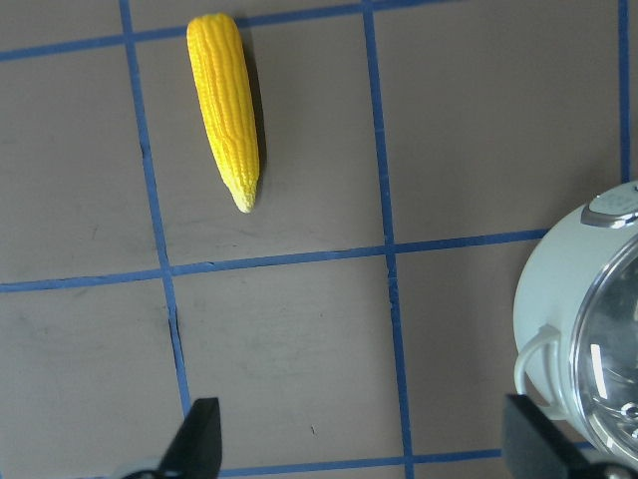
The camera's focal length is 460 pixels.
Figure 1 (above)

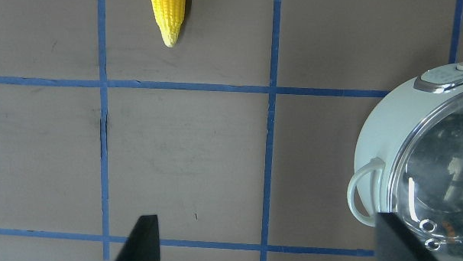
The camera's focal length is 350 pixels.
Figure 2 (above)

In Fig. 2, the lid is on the right.
